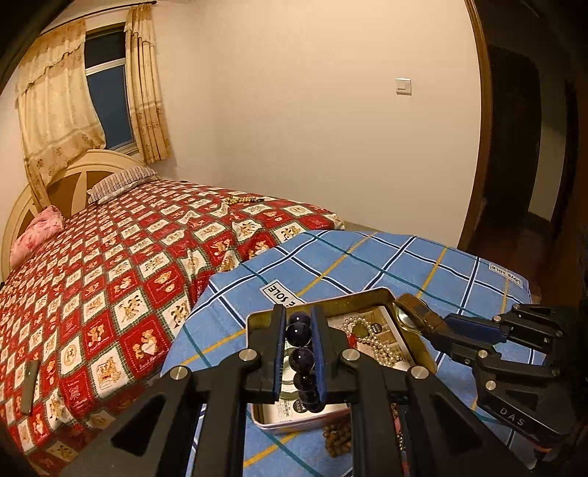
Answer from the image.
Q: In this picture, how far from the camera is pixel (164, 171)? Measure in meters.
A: 1.891 meters.
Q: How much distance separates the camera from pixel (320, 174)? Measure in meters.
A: 1.472 meters.
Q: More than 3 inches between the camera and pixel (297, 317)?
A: Yes.
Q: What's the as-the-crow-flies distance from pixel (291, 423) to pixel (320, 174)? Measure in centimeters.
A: 148.9 centimeters.
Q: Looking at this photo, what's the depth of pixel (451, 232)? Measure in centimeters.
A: 111.4 centimeters.
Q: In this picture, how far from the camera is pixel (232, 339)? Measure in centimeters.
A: 29.1 centimeters.
